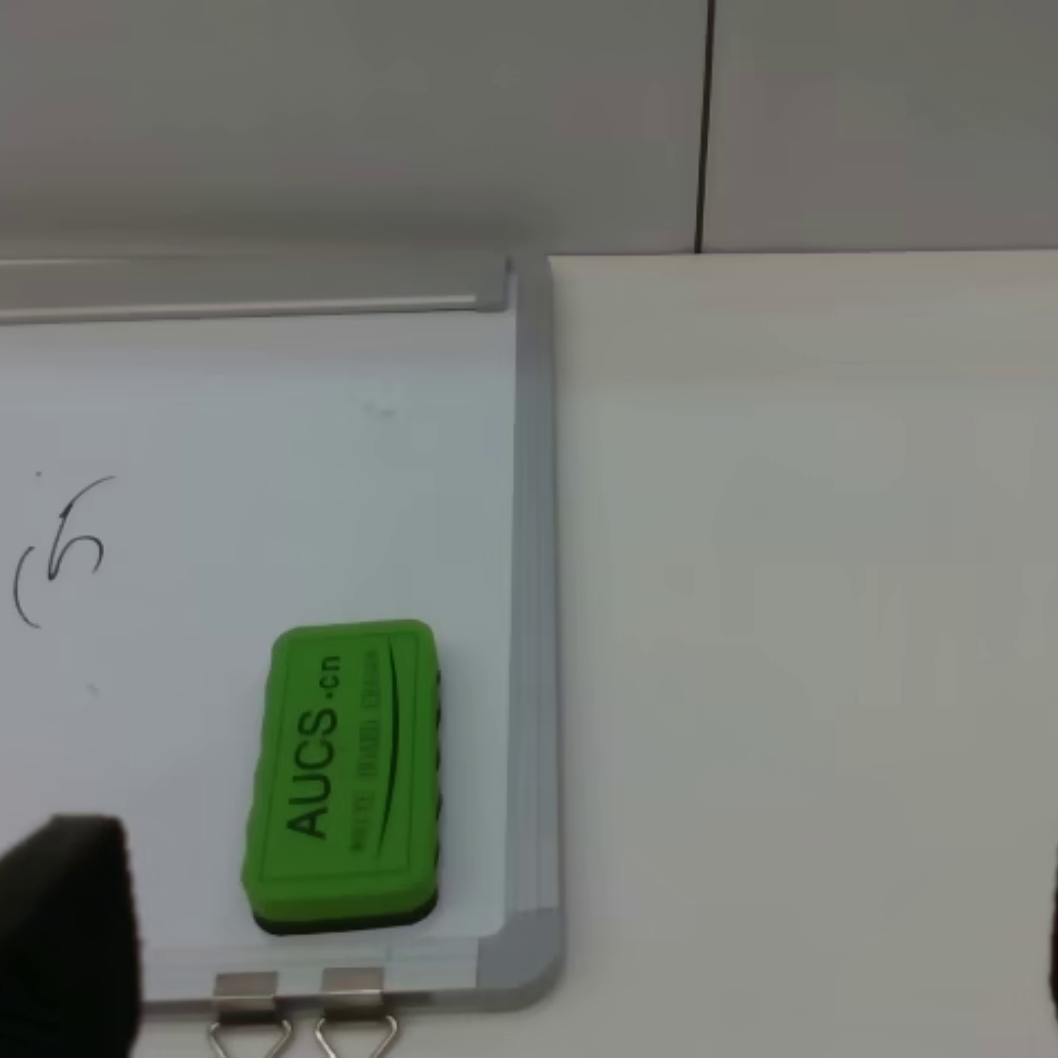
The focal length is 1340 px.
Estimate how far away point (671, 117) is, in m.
0.641
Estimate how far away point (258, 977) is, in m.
0.399
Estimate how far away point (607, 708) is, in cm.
47.1
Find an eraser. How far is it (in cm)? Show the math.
Pixel: (344, 772)
Edges: (256, 776), (437, 776)
Apparent size = 437 − 256 = 181 px
True size ≈ 5.8 cm
Depth = focal length × true size ÷ apparent size = 1340 × 5.8 ÷ 181 = 42.9 cm
